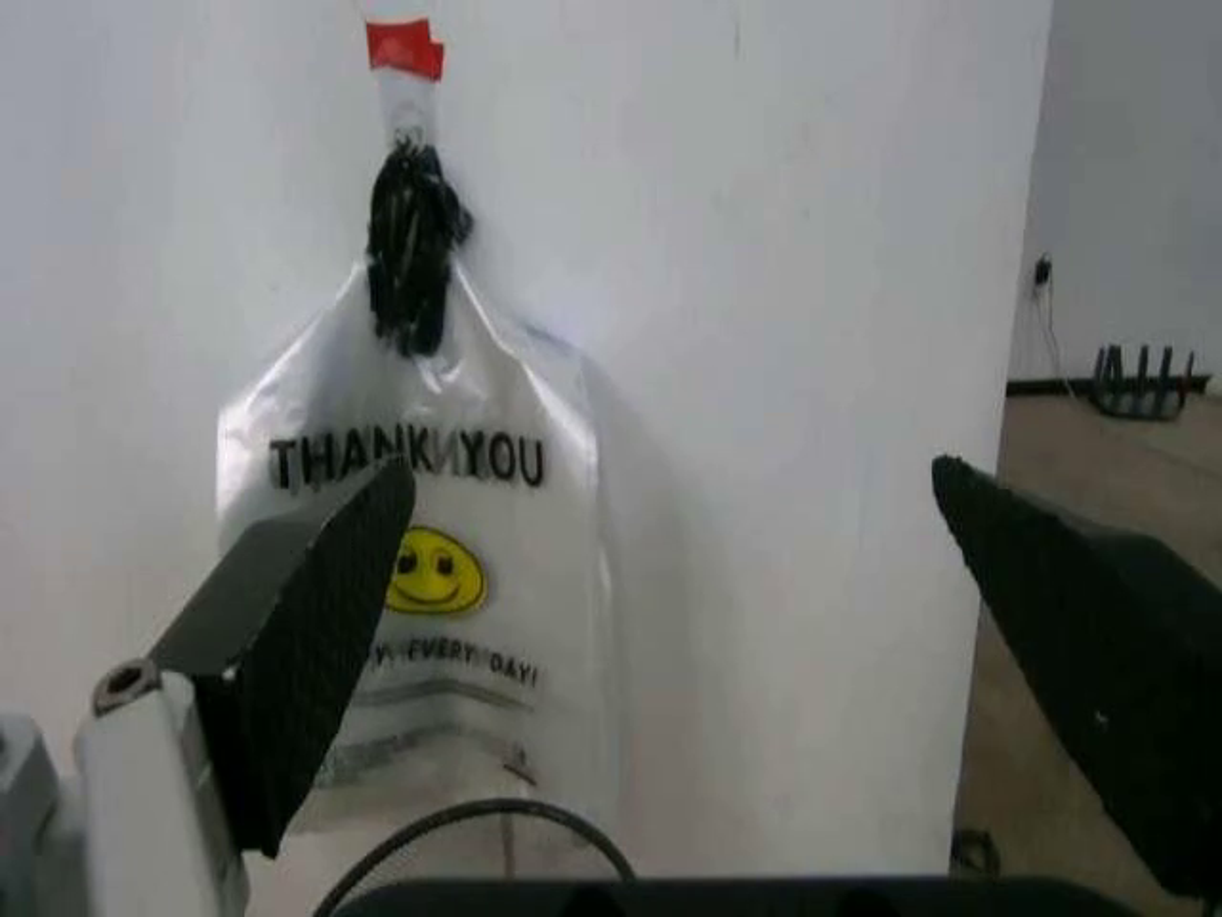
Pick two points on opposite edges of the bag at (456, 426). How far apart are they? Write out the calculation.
Physical size ~ 28.4 cm
Edges: (218, 446), (589, 415)
Size in pixels = sqrt((589 - 218)**2 + (446 - 415)**2) = 372 px
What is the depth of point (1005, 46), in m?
0.49
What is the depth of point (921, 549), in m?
0.58
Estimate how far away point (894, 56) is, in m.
0.49
